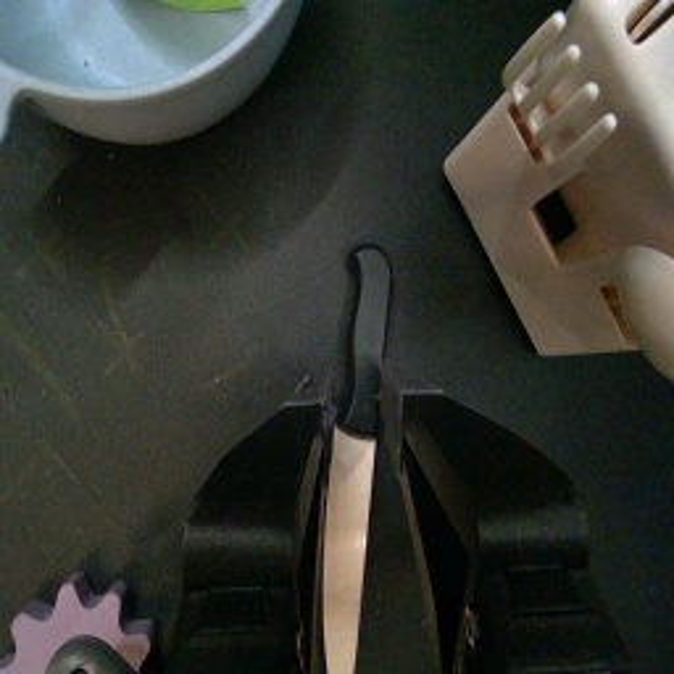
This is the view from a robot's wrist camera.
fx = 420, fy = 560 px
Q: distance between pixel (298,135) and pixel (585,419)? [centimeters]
14.5 cm
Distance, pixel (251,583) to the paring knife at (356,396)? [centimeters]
8.8 cm
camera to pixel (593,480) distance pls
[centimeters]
16.8 cm
